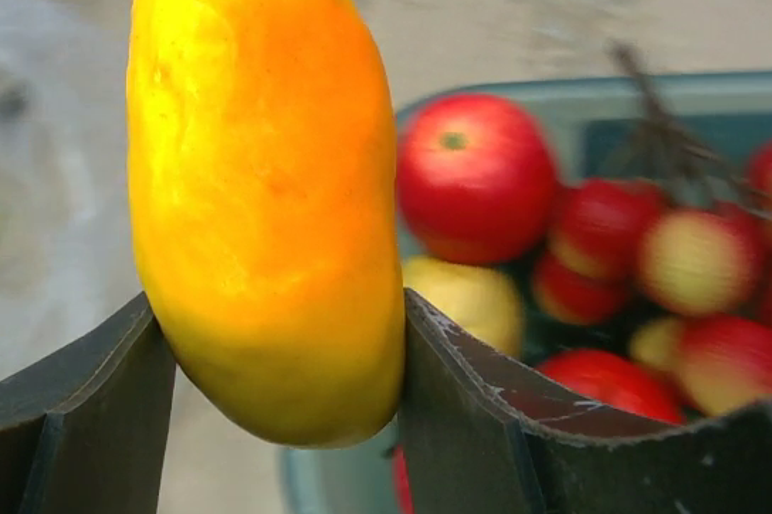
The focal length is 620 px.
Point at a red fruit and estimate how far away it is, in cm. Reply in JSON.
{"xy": [477, 182], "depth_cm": 25.9}
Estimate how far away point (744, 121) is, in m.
0.282
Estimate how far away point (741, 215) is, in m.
0.229
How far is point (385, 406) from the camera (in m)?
0.116
